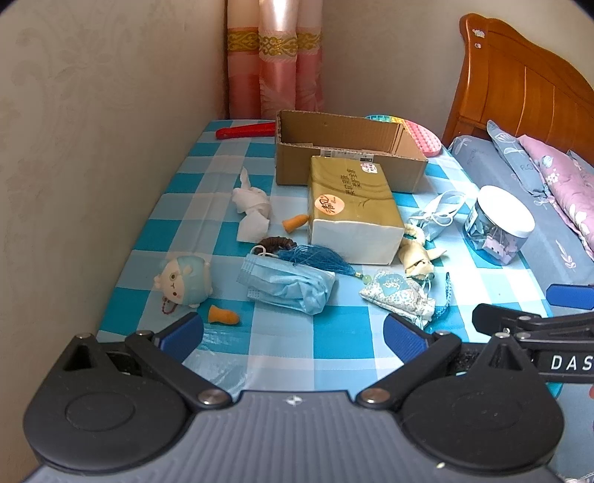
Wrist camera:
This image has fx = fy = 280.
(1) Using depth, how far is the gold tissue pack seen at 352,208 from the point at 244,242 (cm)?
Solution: about 12.9 centimeters
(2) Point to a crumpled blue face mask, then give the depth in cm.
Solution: 286,284, 24.4 centimeters
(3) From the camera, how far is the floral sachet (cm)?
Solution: about 25.0 centimeters
